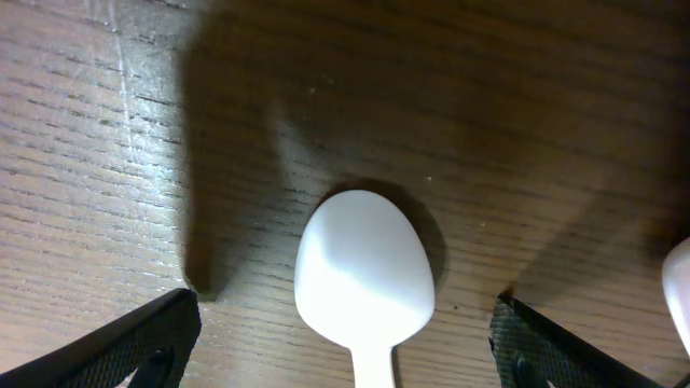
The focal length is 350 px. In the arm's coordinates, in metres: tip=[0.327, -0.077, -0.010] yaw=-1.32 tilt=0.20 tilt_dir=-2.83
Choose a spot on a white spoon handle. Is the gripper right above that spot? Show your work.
White spoon handle: at (372, 361)
Spot straight below the gripper: (341, 320)
Offset right in the picture ~ 0.010 m
Offset up in the picture ~ -0.025 m
Picture right, in the arm's axes = (cos(yaw), sin(yaw)) = (cos(-1.32), sin(-1.32)) = (0.248, -0.969)
Picture up, in the arm's axes = (-sin(yaw), cos(yaw)) = (0.969, 0.248)
Move = offset right * picture right + offset up * picture up = 0.010 * (0.248, -0.969) + (-0.025) * (0.969, 0.248) = (-0.022, -0.016) m
Target = tip + move = (0.327, -0.077) + (-0.022, -0.016) = (0.305, -0.093) m
Length of the move = sqrt((-0.022)**2 + (-0.016)**2) = 0.027 m
Lined up (within 0.02 m)? 0.027 >= 0.02, so no
